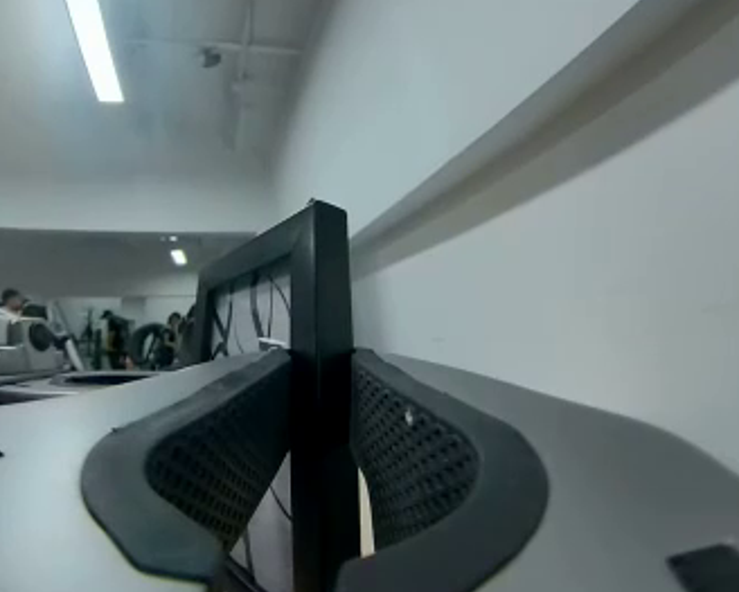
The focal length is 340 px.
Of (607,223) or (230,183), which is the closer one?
(607,223)

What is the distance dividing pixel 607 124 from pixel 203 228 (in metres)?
3.182

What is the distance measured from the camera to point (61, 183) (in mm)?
2385

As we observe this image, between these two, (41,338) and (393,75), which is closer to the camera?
(41,338)

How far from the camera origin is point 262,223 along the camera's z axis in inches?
126.29

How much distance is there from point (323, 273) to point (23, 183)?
407.9cm

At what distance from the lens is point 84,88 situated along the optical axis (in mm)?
1811

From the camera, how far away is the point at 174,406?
75mm

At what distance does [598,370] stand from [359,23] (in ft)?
5.162

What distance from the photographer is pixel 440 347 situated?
1.304 m

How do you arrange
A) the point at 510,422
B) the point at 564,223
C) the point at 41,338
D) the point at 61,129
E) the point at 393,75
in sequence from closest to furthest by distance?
the point at 510,422, the point at 41,338, the point at 564,223, the point at 393,75, the point at 61,129

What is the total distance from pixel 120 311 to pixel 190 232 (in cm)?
247.1

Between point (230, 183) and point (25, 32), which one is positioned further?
point (230, 183)

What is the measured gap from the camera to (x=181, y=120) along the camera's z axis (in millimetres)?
2490

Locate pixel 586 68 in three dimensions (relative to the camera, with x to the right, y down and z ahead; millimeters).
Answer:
(462, -415, 540)

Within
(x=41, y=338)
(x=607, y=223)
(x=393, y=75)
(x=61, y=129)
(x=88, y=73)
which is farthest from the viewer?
(x=61, y=129)

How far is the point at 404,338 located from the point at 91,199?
313.6 centimetres

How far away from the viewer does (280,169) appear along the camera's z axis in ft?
9.160

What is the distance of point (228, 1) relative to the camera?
1.434 m

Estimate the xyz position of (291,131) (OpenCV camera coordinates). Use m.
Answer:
(-0.582, -1.248, 2.348)

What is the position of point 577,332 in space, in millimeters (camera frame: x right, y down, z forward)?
(494, 105, 798)

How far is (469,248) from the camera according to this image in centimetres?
109.6

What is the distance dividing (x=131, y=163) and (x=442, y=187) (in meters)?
3.136
